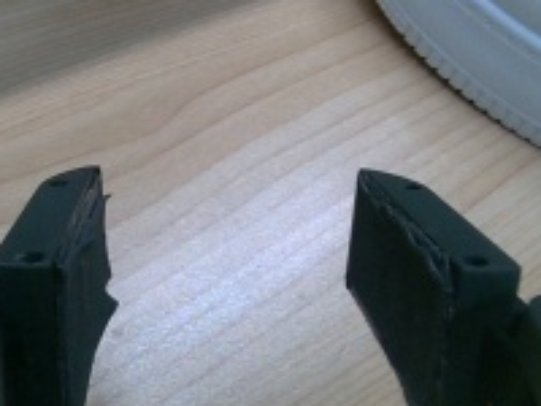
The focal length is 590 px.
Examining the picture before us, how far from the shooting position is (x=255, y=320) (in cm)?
14.5

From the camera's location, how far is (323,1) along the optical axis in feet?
0.72

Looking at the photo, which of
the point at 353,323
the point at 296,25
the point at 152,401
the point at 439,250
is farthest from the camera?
the point at 296,25

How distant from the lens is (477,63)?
0.20 m

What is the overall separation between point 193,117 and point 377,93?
0.06 m

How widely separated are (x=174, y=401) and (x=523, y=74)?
14.5 cm

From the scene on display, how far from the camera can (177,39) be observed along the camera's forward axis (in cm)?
19.2

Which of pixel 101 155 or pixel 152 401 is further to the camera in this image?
pixel 101 155

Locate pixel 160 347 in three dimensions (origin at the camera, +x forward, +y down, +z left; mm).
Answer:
(135, 34, 26)

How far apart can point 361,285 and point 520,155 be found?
0.372ft

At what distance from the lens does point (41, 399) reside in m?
0.08

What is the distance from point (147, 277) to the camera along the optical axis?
14.4cm

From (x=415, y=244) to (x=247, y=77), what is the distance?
0.12 meters

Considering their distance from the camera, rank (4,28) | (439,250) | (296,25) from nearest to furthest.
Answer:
(439,250)
(4,28)
(296,25)

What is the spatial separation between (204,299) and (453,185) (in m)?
0.09

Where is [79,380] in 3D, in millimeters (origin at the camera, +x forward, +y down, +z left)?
(85, 27, 29)

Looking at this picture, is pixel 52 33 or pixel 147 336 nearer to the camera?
pixel 147 336

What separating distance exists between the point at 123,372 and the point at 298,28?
0.14m

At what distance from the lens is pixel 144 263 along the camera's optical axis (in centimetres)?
14.6

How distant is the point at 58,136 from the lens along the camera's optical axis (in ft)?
0.52

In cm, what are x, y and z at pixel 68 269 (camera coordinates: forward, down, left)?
(7.6, 0.9, 2.7)

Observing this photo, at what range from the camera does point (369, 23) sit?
22.0cm

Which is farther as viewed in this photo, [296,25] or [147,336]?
[296,25]
